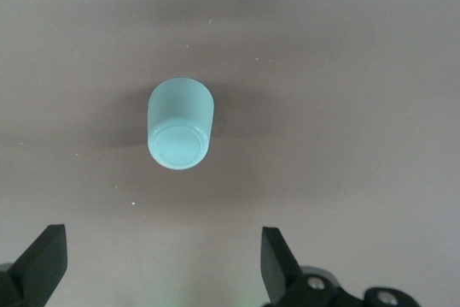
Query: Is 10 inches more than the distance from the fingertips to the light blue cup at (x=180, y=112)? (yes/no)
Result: Yes
